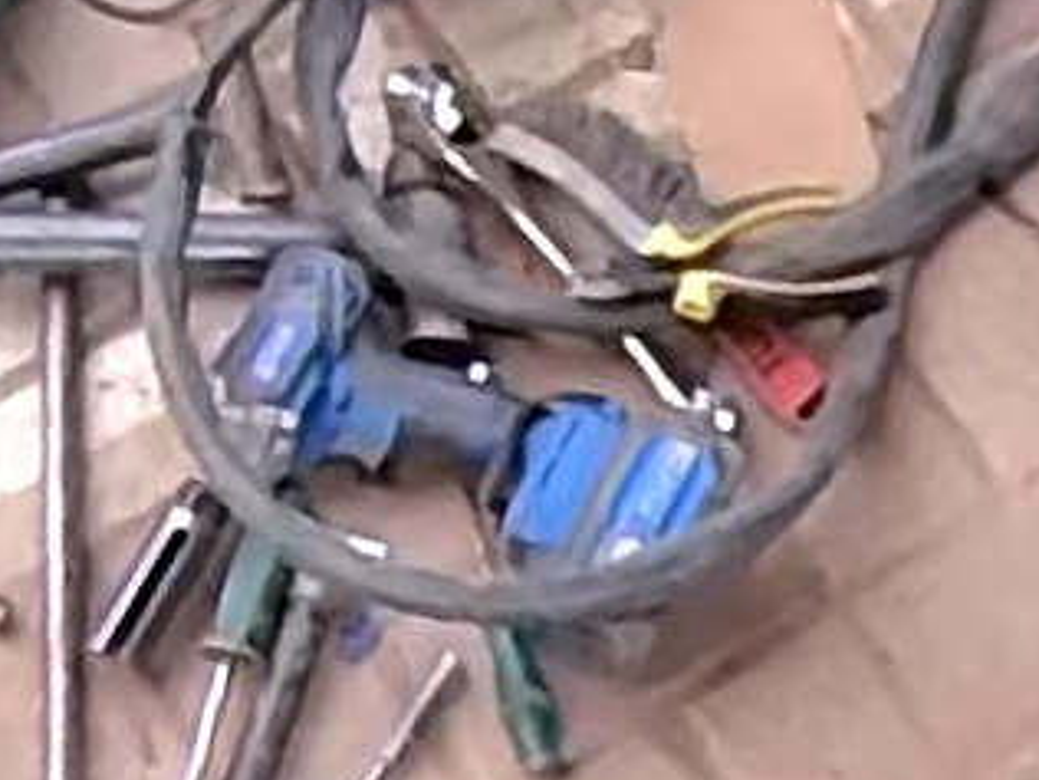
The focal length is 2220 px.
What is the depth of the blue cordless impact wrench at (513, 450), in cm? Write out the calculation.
Opposite edges: (243, 316), (692, 533)
Real span across the line of sight ~ 23.1 cm
Apparent span = sqrt((692 - 243)**2 + (533 - 316)**2) = 499 px
Distance = focal length * real span / apparent span = 2220 * 23.1 / 499 = 102.8 cm
